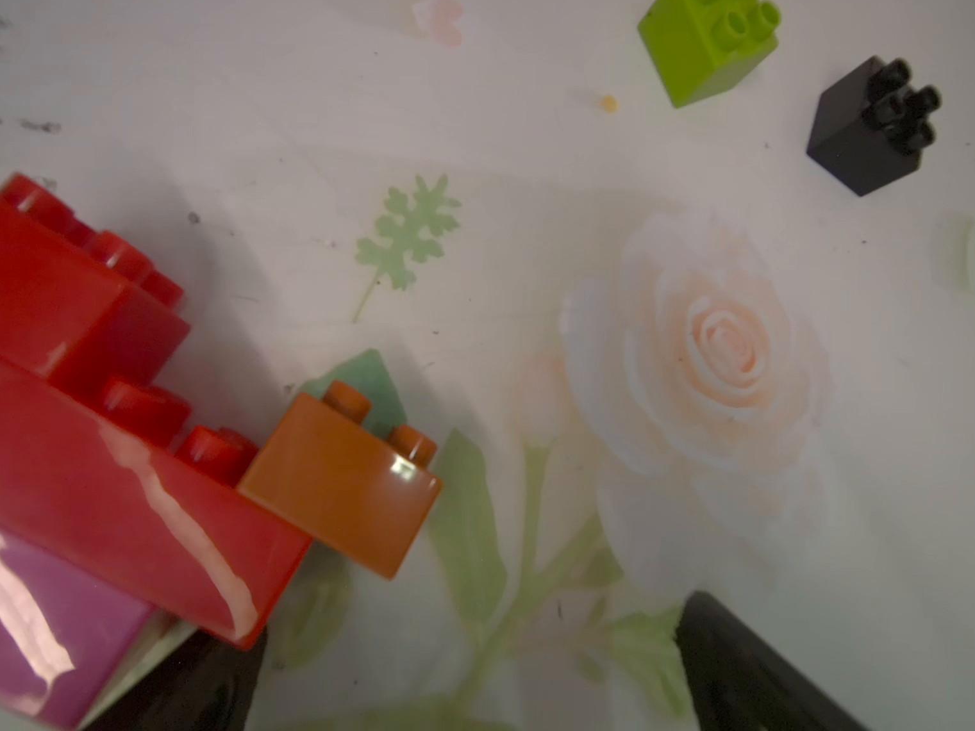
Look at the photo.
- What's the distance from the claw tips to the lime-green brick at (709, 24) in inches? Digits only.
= 7.0
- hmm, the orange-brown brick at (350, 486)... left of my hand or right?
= left
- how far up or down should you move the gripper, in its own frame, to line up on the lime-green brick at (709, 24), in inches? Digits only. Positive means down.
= -4.6
